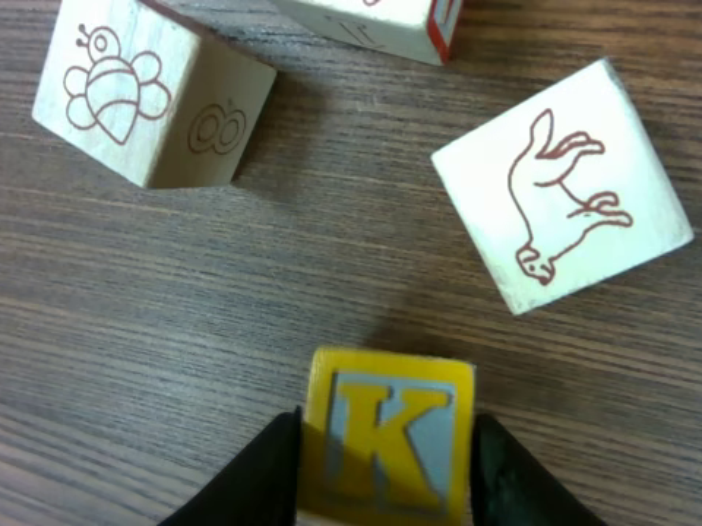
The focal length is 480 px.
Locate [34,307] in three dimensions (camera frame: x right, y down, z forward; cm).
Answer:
(-9.5, 1.3, 14.9)

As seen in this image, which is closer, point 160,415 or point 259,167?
point 259,167

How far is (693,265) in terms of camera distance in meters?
0.091

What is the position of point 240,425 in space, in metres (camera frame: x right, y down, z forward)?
(-0.030, 0.045, 0.135)

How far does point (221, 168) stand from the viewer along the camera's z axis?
11.1 centimetres

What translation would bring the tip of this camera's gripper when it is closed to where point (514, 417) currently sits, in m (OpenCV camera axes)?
(0.032, 0.002, 0.015)

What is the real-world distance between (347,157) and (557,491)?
0.078m

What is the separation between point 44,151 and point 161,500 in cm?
10.8

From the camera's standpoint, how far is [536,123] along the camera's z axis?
0.069m

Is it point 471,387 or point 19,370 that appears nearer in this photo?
point 471,387

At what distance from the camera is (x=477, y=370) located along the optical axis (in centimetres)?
11.0

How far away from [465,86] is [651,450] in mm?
91

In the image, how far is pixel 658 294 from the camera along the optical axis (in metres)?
0.094

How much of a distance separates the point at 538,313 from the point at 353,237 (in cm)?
4.6

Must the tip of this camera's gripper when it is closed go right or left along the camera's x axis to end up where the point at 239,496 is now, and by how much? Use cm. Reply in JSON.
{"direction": "left", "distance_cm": 2.1}

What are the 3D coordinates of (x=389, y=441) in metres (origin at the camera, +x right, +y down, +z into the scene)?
(0.007, 0.031, 0.083)

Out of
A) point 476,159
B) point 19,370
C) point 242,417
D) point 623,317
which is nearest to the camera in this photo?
point 476,159

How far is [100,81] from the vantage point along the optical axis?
90 millimetres

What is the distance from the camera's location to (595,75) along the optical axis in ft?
0.213

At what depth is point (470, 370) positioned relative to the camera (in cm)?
8.2

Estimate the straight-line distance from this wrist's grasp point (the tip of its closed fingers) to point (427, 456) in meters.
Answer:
0.014

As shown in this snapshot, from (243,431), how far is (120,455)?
0.046 m

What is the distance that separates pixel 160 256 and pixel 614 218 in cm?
11.0

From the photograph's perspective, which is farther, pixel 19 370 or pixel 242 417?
pixel 19 370

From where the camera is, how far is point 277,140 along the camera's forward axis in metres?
0.114

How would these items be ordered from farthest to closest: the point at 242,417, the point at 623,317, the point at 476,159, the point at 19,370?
the point at 19,370 > the point at 242,417 > the point at 623,317 > the point at 476,159

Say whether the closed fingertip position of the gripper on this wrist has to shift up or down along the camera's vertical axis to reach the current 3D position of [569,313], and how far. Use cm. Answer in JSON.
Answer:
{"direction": "up", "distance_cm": 2.4}
